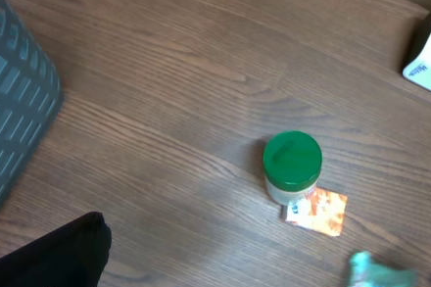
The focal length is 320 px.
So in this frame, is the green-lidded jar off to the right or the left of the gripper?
Right.
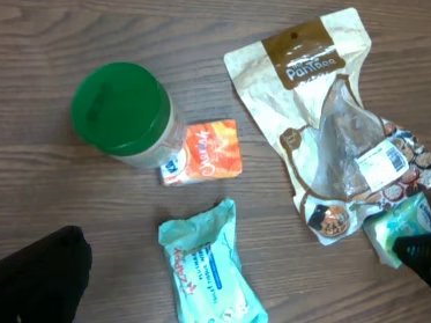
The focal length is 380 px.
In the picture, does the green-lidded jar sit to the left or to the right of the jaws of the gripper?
Left.
